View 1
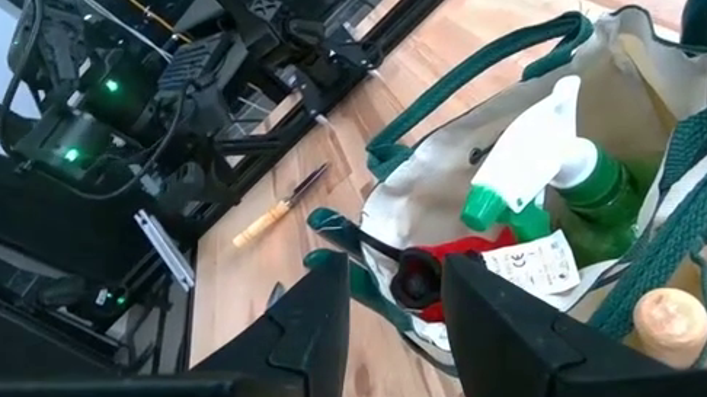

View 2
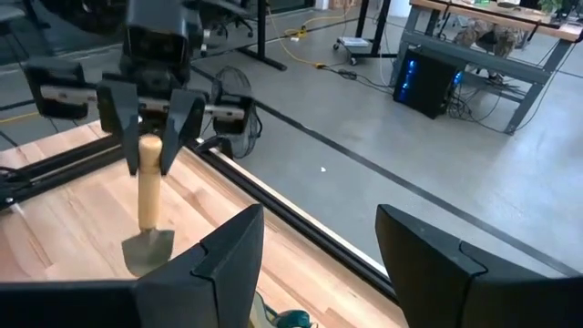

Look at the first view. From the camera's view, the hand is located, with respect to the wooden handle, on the left.
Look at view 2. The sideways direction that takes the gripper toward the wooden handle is left.
